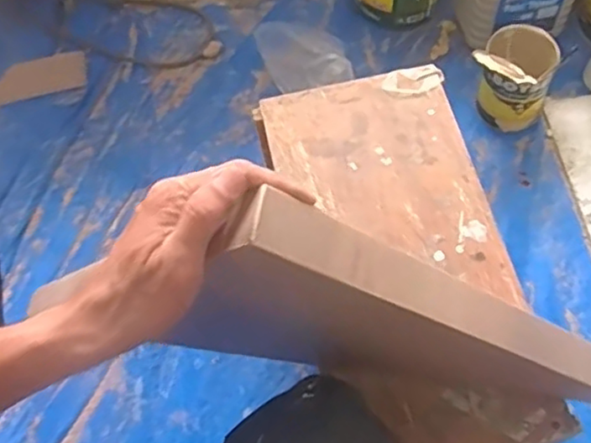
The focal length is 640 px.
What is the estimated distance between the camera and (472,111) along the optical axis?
3.331ft

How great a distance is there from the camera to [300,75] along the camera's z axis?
1018 mm

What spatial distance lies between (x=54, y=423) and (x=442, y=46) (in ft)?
2.660

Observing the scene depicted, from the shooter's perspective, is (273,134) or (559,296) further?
(559,296)

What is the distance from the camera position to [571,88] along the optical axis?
1.026m

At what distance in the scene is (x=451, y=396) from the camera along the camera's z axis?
0.616 m

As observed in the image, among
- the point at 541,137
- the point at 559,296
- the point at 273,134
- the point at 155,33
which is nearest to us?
the point at 273,134

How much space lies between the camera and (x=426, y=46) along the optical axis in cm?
108.2

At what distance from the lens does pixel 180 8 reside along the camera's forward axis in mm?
1166

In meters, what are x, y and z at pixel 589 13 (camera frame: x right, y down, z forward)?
(0.491, -0.347, 1.011)

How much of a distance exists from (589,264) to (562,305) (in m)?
0.075

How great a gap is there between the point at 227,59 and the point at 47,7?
33.2 cm

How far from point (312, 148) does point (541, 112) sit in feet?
1.494

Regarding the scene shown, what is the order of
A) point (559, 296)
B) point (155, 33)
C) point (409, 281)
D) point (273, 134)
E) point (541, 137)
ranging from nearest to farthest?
point (409, 281) → point (273, 134) → point (559, 296) → point (541, 137) → point (155, 33)

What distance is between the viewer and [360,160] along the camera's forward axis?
74.4 cm

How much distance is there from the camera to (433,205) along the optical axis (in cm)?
70.8

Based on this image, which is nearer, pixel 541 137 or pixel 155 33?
pixel 541 137

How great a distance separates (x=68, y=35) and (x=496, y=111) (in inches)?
28.55

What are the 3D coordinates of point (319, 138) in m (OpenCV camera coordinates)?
(0.030, -0.099, 0.763)

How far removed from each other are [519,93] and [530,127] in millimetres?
98

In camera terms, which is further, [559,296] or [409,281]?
[559,296]

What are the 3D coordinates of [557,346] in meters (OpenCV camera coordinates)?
(0.216, 0.103, 0.512)

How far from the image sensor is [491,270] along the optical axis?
66.8 centimetres
